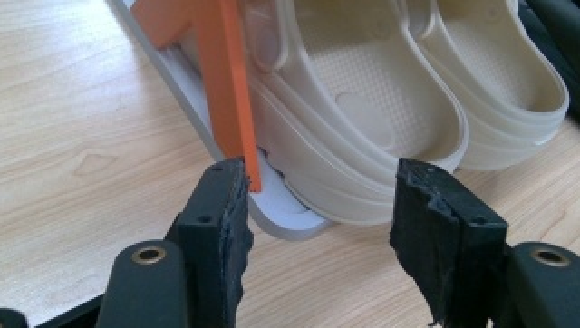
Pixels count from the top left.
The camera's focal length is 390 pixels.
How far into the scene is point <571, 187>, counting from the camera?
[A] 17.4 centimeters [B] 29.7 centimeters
B
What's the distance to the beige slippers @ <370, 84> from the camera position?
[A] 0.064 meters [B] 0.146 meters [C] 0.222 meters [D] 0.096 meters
C
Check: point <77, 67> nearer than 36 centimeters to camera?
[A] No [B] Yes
B
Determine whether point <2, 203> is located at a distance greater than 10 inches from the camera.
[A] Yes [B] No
B
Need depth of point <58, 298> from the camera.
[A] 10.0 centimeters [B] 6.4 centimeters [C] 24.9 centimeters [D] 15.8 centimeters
D
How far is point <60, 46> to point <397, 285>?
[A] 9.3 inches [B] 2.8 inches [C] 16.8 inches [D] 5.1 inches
A
